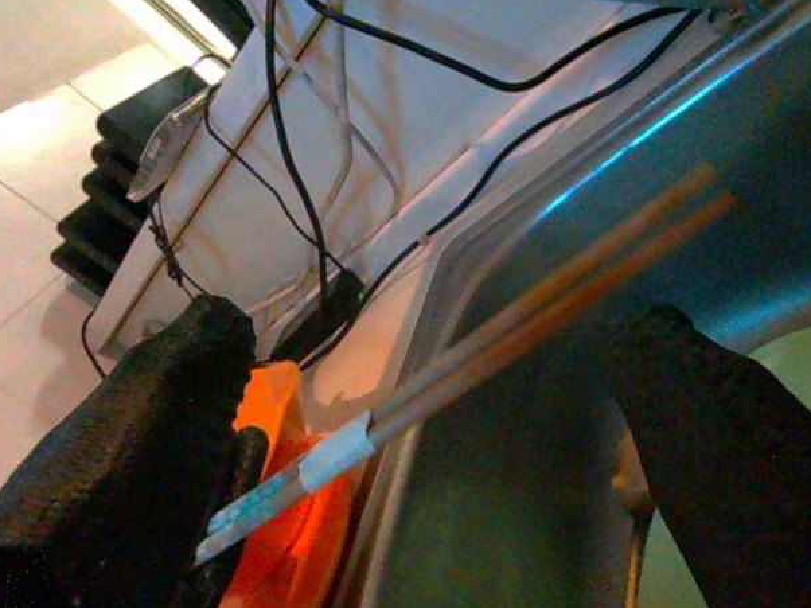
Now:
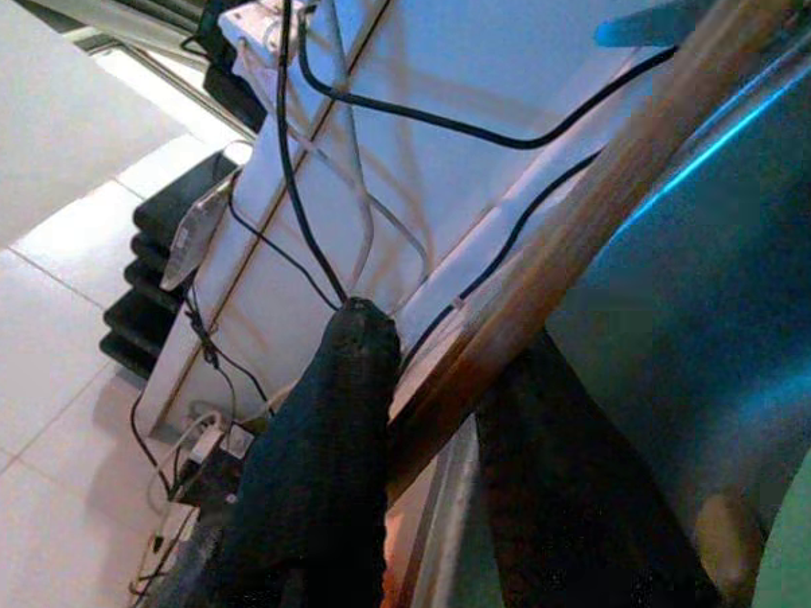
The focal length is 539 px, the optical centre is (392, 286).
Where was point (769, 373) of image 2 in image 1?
[700, 319]
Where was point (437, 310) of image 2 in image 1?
[404, 244]
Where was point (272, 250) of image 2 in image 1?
[245, 170]
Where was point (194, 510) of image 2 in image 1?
hidden
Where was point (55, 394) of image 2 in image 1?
[1, 303]
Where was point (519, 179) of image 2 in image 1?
[497, 123]
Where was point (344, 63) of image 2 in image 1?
out of view
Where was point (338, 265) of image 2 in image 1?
[312, 190]
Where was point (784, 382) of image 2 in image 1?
[711, 328]
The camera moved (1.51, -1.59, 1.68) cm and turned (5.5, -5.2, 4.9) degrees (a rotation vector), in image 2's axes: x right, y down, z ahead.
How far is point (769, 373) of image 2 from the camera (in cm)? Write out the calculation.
In image 1: (700, 319)
Lens distortion: small
Without the rotation = (700, 319) rotated by (-5.5, 5.2, -4.9) degrees = (776, 344)
Shift in y = 344 − 373 = -29 px
Pixels from centre = 344 − 286 = 58 px
Depth = (focal length × move down − pixels from centre × move ahead) / shift = (539 × (-1.59) − 58 × 1.68) / (-29) = (-857.01 − 97.44) / (-29) = -954.45 / (-29) = 32.9 cm
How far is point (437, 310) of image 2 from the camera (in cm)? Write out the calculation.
In image 1: (404, 244)
Lens distortion: small
Without the rotation = (404, 244) rotated by (-5.5, 5.2, -4.9) degrees = (452, 293)
Shift in y = 293 − 310 = -17 px
Pixels from centre = 293 − 286 = 7 px
Depth = (focal length × move down − pixels from centre × move ahead) / shift = (539 × (-1.59) − 7 × 1.68) / (-17) = (-857.01 − 11.76) / (-17) = -868.77 / (-17) = 51.1 cm
